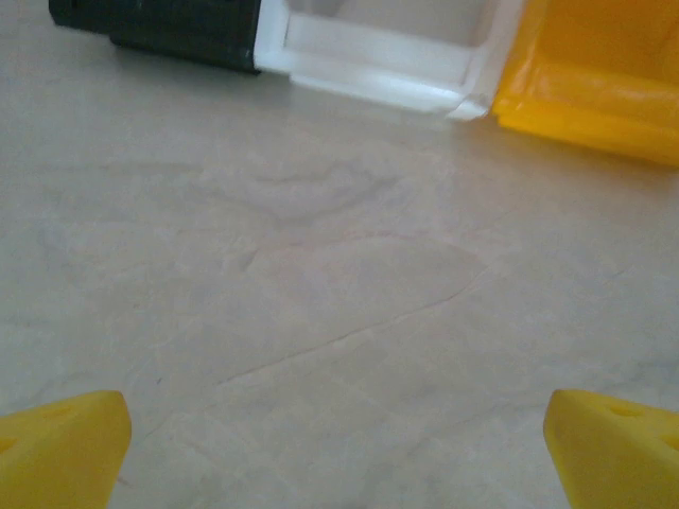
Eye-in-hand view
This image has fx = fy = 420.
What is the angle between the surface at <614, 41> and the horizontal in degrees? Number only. 5
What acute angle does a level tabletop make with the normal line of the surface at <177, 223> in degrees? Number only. 90
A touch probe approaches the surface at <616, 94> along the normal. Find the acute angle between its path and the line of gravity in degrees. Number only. 58
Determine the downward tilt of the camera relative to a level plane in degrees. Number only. 55
